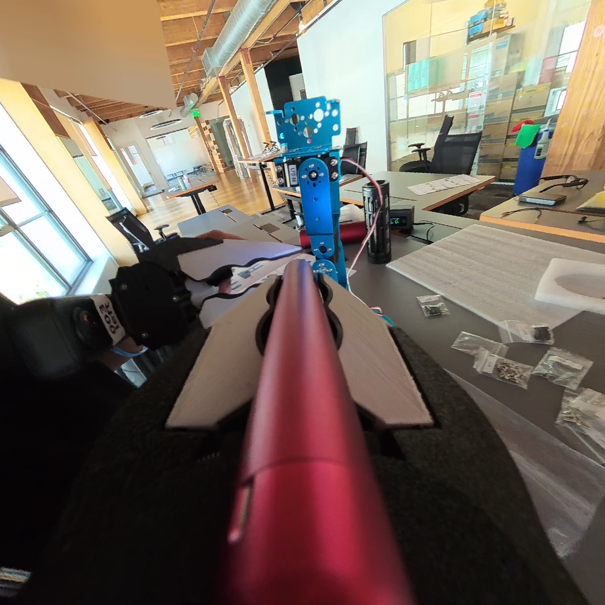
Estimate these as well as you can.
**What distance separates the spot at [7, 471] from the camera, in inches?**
about 6.3 inches

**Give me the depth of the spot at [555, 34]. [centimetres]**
about 270.7 centimetres

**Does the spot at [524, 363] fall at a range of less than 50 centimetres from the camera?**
yes

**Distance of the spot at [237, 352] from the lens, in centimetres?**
about 8.4 centimetres

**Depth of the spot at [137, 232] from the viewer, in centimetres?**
about 284.8 centimetres

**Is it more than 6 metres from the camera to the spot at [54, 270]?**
no

